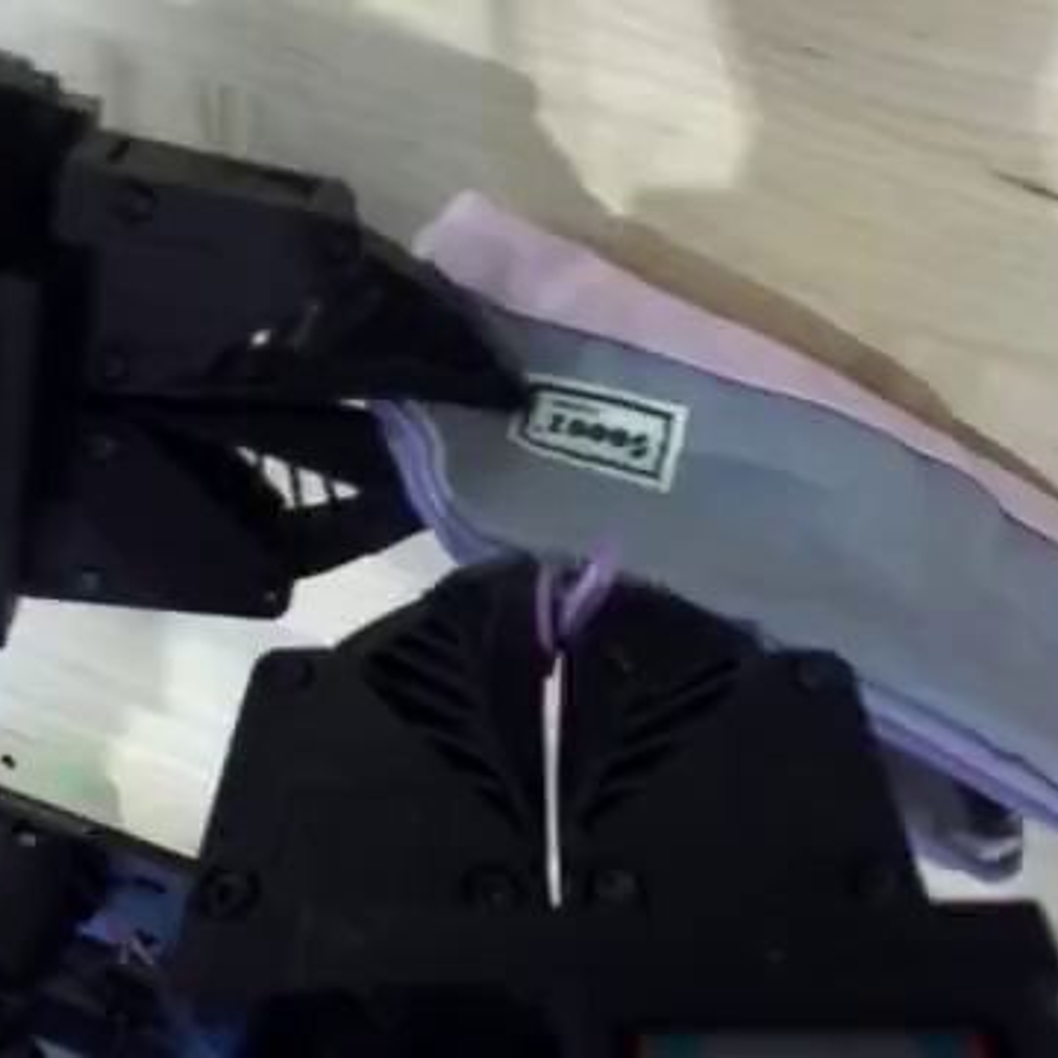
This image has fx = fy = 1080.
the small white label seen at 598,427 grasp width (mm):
20
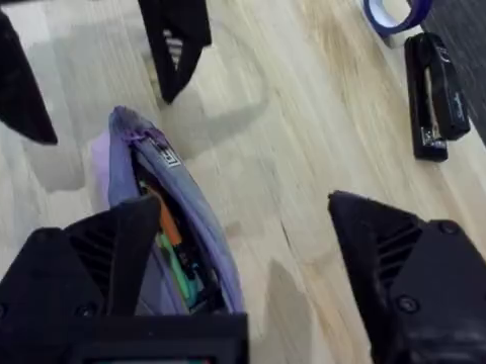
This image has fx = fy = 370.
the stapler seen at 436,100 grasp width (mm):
64
